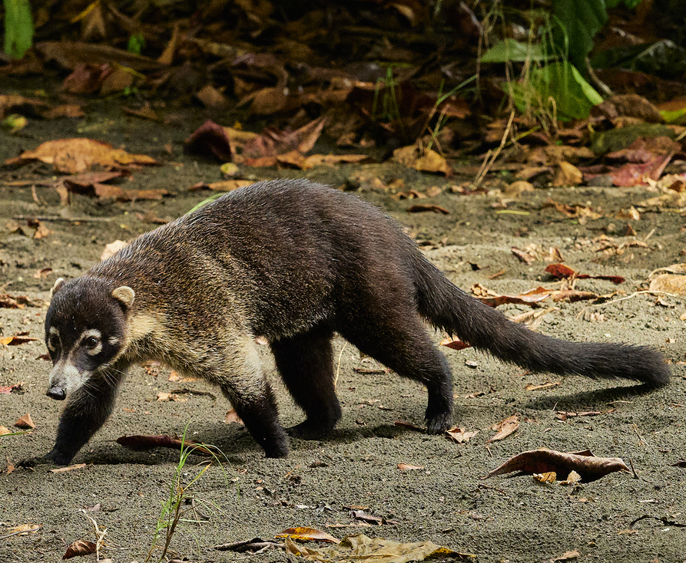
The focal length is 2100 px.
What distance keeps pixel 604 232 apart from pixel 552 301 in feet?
6.44

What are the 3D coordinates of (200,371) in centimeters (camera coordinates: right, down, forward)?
(-59, 37, 870)

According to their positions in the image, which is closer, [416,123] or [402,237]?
[402,237]

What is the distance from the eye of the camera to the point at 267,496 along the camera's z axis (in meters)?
7.27

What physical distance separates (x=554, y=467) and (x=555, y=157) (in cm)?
797

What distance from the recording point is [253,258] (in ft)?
29.0

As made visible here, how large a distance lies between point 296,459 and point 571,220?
5.46m

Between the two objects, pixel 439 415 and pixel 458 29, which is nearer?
pixel 439 415

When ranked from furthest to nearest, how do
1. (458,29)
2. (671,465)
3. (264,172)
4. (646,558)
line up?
(458,29) > (264,172) > (671,465) > (646,558)

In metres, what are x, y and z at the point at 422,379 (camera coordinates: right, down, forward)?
(0.33, 0.41, 8.89)

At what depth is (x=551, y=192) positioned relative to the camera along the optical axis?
14.2 m

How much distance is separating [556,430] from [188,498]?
167 centimetres

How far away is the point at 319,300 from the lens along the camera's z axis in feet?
29.0

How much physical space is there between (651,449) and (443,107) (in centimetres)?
852

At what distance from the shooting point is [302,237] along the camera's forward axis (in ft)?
29.0

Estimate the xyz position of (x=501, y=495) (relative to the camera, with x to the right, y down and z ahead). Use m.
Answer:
(0.51, 0.70, 6.83)

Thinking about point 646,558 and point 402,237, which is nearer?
point 646,558

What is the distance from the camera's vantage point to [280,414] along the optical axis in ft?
33.1

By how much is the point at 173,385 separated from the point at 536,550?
4708 mm

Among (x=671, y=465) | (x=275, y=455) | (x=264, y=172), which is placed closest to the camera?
(x=671, y=465)

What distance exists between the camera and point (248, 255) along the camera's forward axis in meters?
8.86

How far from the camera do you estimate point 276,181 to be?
9.43m

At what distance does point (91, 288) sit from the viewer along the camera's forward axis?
835 cm
